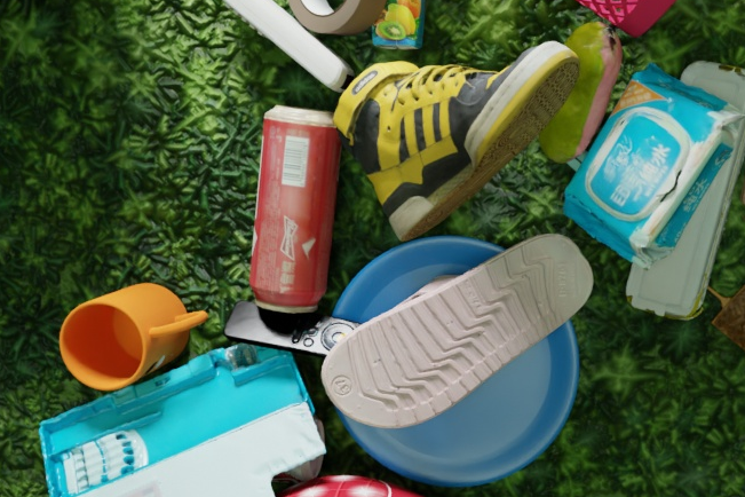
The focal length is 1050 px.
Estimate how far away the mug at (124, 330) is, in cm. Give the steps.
Edges: (68, 371), (206, 312)
Actual size across the view ~ 13.2 cm
Size in the image = sqrt((206 - 68)**2 + (371 - 312)**2) = 150 px
Distance = focal length * actual size / size in the image = 1050 * 13.2 / 150 = 92.4 cm
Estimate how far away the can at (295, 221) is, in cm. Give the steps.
Edges: (304, 109), (285, 312)
Actual size across the view ~ 17.4 cm
Size in the image = sqrt((304 - 285)**2 + (312 - 109)**2) = 204 px
Distance = focal length * actual size / size in the image = 1050 * 17.4 / 204 = 89.6 cm
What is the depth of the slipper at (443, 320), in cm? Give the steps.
Edges: (335, 406), (588, 262)
Actual size across the view ~ 24.3 cm
Size in the image = sqrt((588 - 335)**2 + (406 - 262)**2) = 291 px
Distance = focal length * actual size / size in the image = 1050 * 24.3 / 291 = 87.7 cm
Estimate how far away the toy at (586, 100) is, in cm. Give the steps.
Edges: (602, 22), (562, 162)
Actual size across the view ~ 11.4 cm
Size in the image = sqrt((602 - 562)**2 + (162 - 22)**2) = 146 px
Distance = focal length * actual size / size in the image = 1050 * 11.4 / 146 = 82.0 cm
